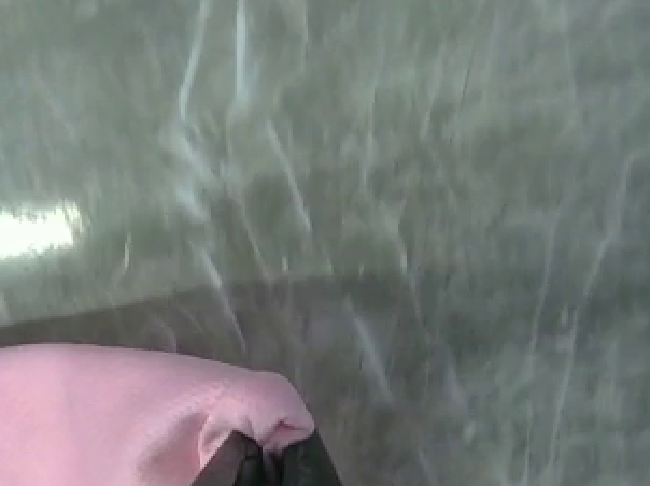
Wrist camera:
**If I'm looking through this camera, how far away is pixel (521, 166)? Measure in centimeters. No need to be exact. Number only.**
20

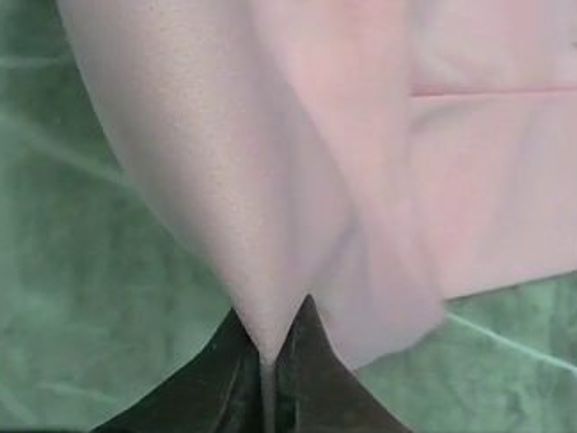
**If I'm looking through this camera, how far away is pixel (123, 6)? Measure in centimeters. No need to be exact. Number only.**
13

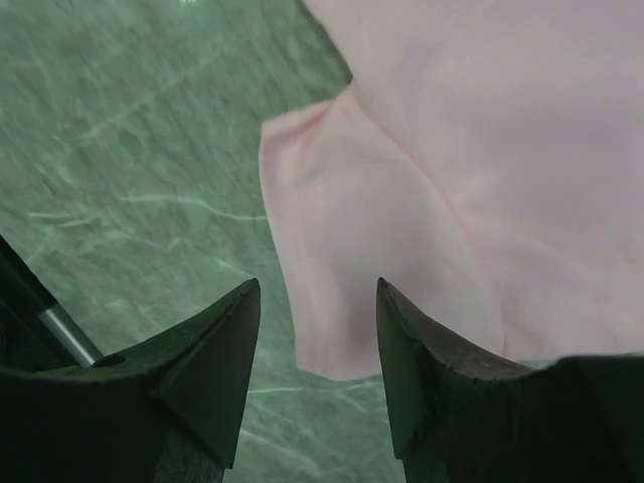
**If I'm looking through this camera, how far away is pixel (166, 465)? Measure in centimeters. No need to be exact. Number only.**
7

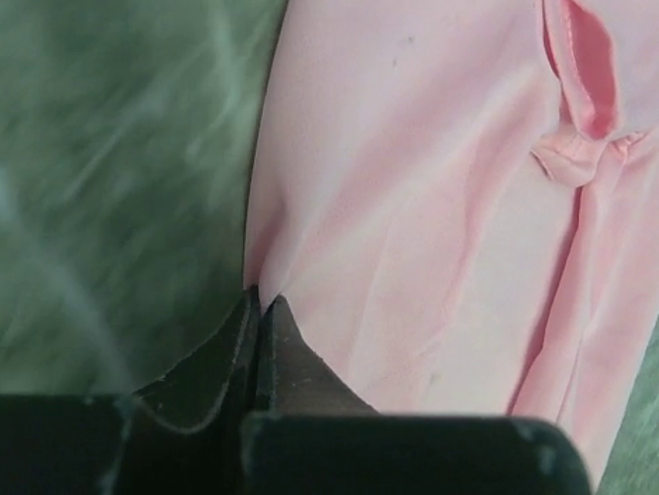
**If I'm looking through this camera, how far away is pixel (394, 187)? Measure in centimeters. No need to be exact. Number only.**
17

